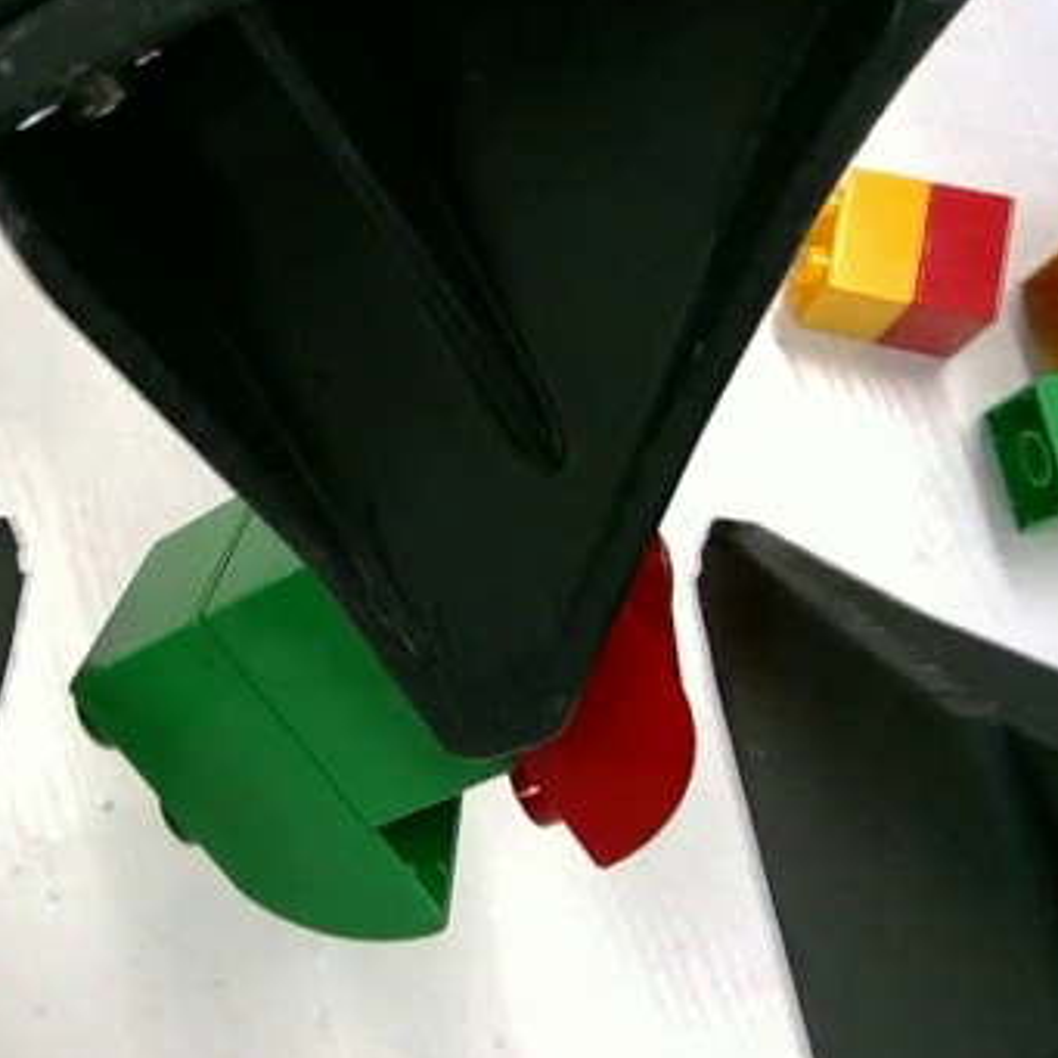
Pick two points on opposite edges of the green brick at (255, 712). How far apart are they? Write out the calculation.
True span ≈ 5.2 cm
Opposite edges: (128, 585), (448, 906)
Span in pixels = √((448 - 128)² + (906 - 585)²) = 453 px
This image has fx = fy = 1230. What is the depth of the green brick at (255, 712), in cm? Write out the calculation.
Depth = focal length · true span / span in pixels = 1230 · 5.2 / 453 = 14.1 cm
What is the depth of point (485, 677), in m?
0.116
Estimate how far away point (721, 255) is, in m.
0.093
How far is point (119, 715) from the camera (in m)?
0.135
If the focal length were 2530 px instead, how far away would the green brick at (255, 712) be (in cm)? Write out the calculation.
Depth = focal length · true span / span in pixels = 2530 · 5.2 / 453 = 29.0 cm
